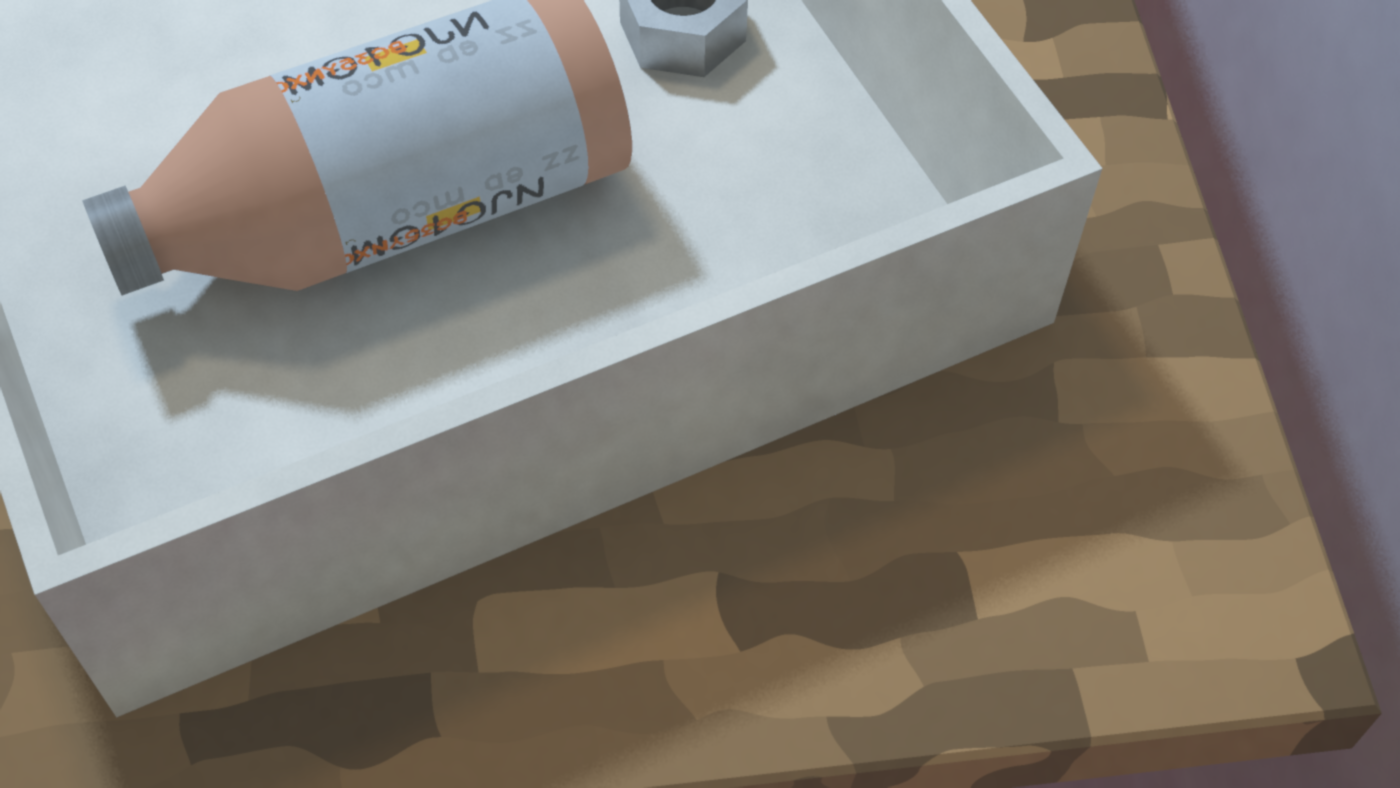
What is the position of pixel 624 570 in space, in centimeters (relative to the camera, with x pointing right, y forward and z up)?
(-2.2, 51.7, -5.0)

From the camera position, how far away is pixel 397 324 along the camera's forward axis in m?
0.558

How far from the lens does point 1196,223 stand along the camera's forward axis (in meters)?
0.587

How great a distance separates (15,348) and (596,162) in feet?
0.604

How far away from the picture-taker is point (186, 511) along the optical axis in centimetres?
44.0

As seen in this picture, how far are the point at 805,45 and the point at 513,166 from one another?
13.4 cm

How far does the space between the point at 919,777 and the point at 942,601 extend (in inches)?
1.97

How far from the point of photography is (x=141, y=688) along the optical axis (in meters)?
0.485

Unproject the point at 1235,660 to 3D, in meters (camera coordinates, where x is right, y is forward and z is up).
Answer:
(0.149, 0.504, -0.074)

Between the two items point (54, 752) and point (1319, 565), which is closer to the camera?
point (54, 752)

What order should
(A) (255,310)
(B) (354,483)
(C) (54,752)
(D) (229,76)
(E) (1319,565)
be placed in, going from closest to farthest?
(B) (354,483), (C) (54,752), (E) (1319,565), (A) (255,310), (D) (229,76)

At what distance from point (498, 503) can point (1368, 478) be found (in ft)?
1.226

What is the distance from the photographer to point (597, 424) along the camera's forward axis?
1.593ft

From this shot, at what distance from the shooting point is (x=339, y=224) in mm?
526

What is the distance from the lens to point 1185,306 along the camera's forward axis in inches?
22.42

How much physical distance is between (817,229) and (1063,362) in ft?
0.291

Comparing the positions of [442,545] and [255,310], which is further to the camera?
[255,310]

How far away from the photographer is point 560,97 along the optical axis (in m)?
0.538

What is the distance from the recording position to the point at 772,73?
616mm

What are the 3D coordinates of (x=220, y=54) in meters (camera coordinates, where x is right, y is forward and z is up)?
(-0.163, 0.617, 0.116)

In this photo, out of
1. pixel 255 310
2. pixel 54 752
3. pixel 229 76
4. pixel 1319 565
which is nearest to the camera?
pixel 54 752

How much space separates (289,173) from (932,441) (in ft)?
0.668

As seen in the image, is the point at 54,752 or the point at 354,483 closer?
the point at 354,483
